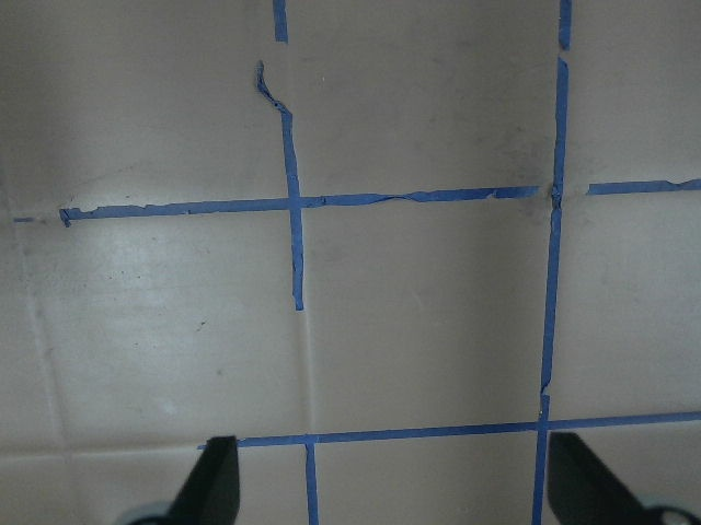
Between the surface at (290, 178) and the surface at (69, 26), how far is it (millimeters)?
216 mm
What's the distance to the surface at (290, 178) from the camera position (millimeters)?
447 mm
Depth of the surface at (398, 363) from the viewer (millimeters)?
493 mm
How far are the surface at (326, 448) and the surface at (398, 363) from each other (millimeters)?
117 mm
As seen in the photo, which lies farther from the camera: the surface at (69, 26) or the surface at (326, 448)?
The surface at (326, 448)
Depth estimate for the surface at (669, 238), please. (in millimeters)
472 mm
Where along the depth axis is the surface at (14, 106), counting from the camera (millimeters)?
424 mm
